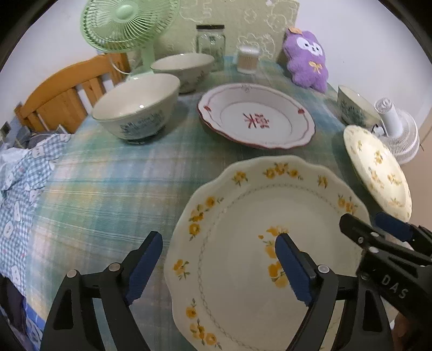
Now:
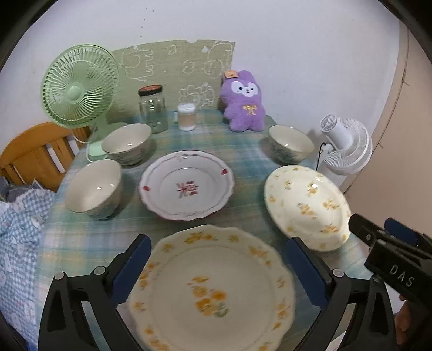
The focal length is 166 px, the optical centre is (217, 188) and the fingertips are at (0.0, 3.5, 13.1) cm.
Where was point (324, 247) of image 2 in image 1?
[397, 217]
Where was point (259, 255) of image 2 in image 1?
[347, 208]
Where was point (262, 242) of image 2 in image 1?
[352, 192]
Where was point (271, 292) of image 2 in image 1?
[355, 259]
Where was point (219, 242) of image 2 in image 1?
[305, 184]
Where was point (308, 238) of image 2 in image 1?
[386, 203]
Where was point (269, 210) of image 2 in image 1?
[353, 161]
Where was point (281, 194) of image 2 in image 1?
[356, 150]
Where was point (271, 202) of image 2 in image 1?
[352, 153]
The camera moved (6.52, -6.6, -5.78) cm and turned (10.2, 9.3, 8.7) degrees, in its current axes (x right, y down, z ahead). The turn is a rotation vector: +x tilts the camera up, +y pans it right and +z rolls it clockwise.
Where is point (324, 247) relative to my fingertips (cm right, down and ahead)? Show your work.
Match in image 1: (397, 217)
Lens distortion: too large to triangulate
Estimated depth ≈ 21.6 cm
Right of the camera ≈ 17.2 cm
Down from the camera ≈ 9.6 cm
From the fingertips = (right, down, depth) - fingertips = (17.2, 9.6, 21.6) - (0.0, 3.5, 13.1) = (17.2, 6.1, 8.5) cm
Between the fingers? no
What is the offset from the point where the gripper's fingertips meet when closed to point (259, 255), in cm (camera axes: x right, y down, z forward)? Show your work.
Match in image 1: (347, 208)
Lens distortion: too large to triangulate
Estimated depth ≈ 21.8 cm
Right of the camera ≈ 5.9 cm
Down from the camera ≈ 9.5 cm
From the fingertips = (right, down, depth) - fingertips = (5.9, 9.5, 21.8) - (0.0, 3.5, 13.1) = (5.9, 6.0, 8.7) cm
Between the fingers? no
